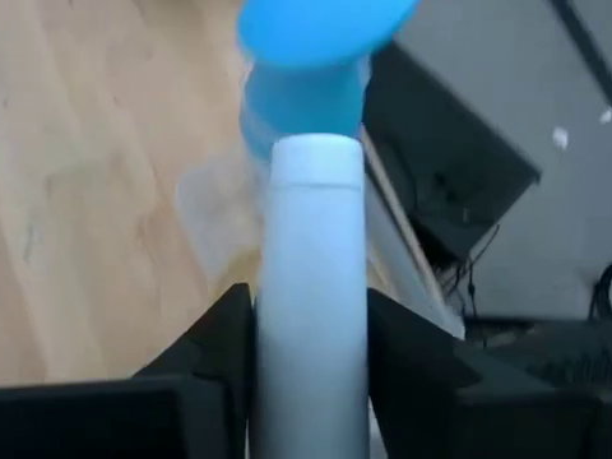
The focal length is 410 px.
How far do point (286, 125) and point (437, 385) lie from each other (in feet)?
0.52

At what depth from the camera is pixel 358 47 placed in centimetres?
16.6

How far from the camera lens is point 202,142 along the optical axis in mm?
346

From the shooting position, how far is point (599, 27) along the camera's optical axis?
1369mm

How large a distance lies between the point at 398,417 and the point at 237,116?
0.31 m

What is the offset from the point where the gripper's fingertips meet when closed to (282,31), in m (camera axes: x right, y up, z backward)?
(-0.011, 0.100, -0.059)

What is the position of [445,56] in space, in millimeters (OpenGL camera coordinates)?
(421, 526, -1296)

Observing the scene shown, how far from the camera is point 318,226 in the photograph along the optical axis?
0.09m

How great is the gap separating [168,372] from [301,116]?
15.8cm

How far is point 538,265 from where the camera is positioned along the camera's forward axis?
1.25m

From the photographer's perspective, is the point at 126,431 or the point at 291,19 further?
the point at 291,19

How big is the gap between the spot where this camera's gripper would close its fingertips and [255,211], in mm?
242

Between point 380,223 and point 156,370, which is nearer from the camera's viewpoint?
point 156,370

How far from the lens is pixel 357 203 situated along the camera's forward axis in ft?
0.30

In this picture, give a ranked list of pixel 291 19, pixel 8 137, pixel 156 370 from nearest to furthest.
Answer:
pixel 156 370 < pixel 291 19 < pixel 8 137

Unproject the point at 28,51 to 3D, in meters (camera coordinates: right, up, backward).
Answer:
(-0.239, 0.154, -0.336)

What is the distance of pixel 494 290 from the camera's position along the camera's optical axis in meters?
1.23

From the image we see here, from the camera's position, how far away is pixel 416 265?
1.014 ft

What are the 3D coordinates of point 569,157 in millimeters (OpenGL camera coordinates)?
(786, 216, -1304)

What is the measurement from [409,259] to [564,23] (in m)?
1.43

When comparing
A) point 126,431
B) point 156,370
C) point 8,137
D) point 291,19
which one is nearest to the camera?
point 126,431

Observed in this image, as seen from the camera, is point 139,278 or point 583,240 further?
point 583,240

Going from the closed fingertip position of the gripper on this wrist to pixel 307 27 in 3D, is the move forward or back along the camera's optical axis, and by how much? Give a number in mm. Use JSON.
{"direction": "forward", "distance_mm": 58}

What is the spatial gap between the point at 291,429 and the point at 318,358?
15 millimetres

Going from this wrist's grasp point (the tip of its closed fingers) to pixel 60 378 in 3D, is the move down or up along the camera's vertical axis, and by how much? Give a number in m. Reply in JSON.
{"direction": "down", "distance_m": 0.100}

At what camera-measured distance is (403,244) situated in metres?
0.32

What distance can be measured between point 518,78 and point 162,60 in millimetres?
1273
